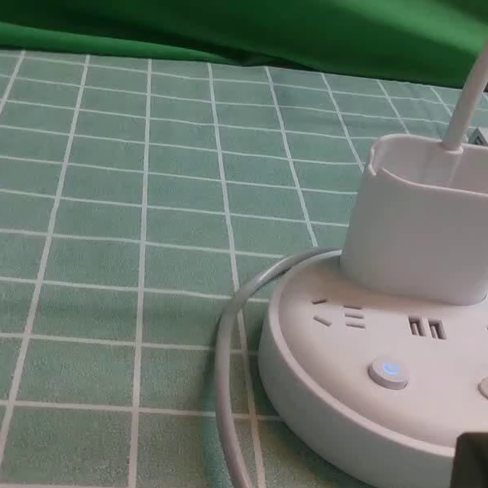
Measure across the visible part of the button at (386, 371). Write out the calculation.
True size ≈ 1.6 cm
Opposite edges: (370, 365), (409, 379)
Size in the image = sqrt((409 - 370)^2 + (379 - 365)^2) = 41 px
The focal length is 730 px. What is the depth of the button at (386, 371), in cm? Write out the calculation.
Depth = focal length * true size / size in the image = 730 * 1.6 / 41 = 28.5 cm
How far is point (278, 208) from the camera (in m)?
0.453
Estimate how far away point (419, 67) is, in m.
0.637
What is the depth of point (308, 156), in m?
0.519
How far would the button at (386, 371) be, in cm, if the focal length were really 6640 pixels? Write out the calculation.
Depth = focal length * true size / size in the image = 6640 * 1.6 / 41 = 259.1 cm
